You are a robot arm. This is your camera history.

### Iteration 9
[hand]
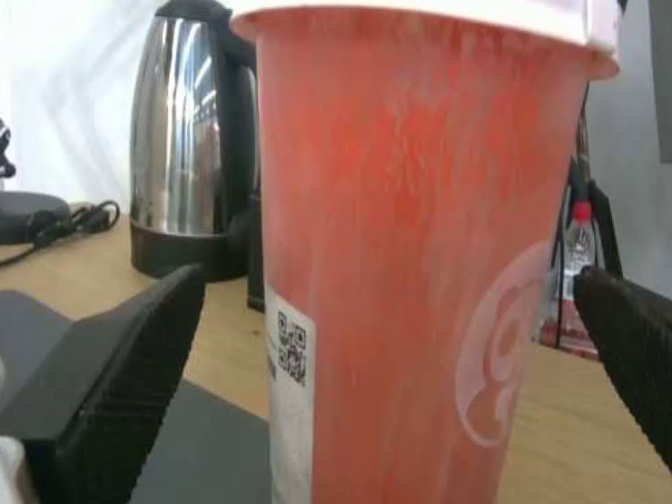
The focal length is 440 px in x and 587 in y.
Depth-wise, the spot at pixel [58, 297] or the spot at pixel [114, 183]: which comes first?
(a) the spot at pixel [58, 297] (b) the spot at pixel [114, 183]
a

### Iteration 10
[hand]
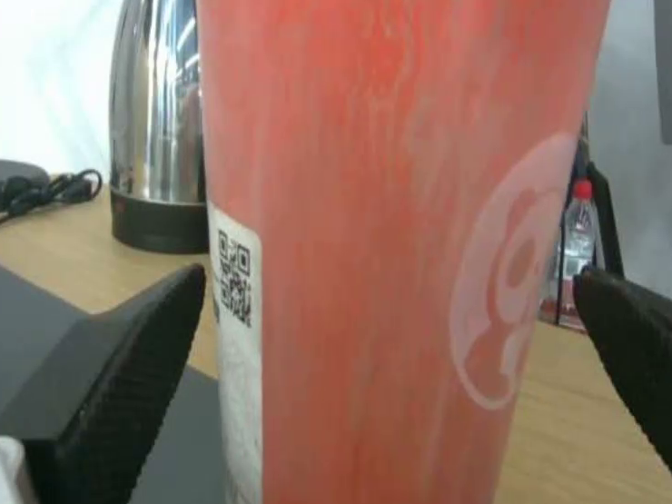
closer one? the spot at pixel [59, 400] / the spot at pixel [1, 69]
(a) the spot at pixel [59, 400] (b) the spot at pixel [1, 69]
a
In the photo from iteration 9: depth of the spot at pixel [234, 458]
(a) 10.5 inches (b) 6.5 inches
a
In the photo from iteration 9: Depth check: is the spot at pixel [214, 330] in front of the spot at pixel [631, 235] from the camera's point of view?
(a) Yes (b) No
a
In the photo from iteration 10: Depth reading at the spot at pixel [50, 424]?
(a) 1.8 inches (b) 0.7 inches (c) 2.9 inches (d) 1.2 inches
c
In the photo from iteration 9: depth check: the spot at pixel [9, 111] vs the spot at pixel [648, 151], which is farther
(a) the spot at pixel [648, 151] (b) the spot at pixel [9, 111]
a
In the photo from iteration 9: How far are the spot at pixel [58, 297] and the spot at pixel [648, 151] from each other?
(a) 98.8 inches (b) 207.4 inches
a
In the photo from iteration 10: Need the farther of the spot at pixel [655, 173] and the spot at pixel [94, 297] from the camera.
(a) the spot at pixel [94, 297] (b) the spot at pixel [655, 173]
b
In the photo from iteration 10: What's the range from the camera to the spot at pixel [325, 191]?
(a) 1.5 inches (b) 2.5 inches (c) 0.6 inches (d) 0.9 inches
b
